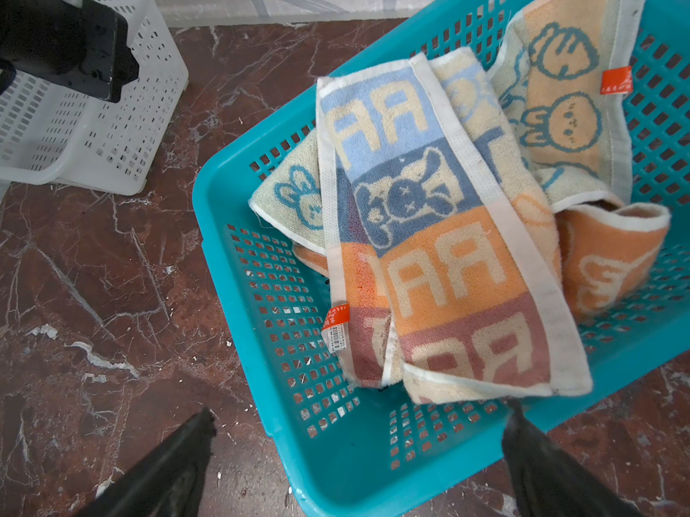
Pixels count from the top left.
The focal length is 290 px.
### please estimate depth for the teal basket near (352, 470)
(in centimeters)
Somewhere near 17.7 centimeters.

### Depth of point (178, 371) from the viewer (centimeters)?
Maybe 32.2 centimeters.

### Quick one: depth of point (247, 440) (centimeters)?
28.4 centimeters.

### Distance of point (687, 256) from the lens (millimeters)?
About 186 millimeters.

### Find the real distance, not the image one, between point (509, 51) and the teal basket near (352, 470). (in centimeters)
The distance is about 34.0 centimeters.

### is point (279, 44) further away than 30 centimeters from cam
yes

